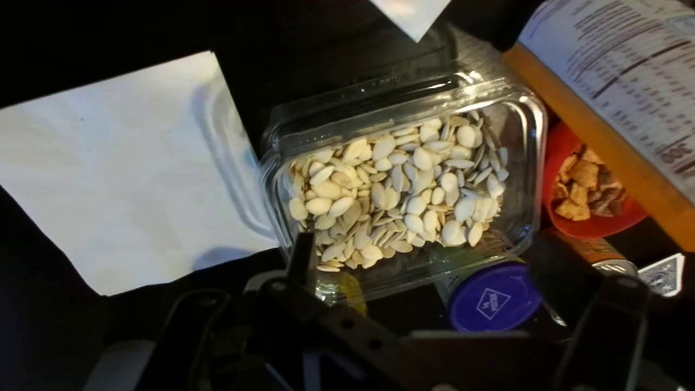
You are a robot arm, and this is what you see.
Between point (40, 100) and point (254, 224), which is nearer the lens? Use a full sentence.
Between point (40, 100) and point (254, 224), the nearer to the camera turns out to be point (40, 100).
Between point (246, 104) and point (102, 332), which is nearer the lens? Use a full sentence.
Between point (246, 104) and point (102, 332), the nearer to the camera turns out to be point (246, 104).
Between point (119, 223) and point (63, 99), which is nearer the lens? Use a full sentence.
Between point (119, 223) and point (63, 99), the nearer to the camera turns out to be point (63, 99).
